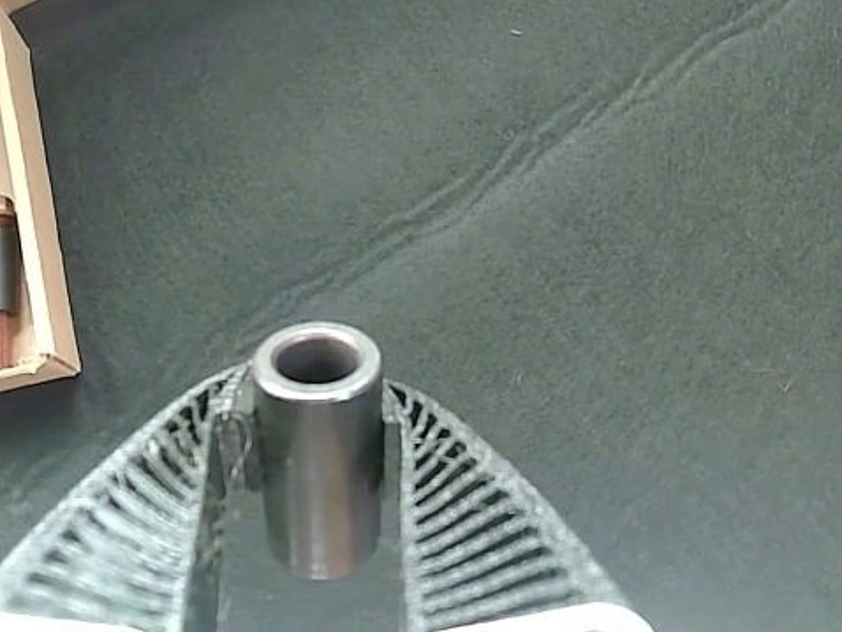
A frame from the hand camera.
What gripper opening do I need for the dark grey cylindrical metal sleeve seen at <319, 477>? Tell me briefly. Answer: Around 1.8 cm, I'd say.
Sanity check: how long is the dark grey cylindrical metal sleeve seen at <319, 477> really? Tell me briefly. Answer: Probably 4.2 cm.
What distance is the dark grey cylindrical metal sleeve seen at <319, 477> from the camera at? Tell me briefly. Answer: Depth: 11.9 cm.
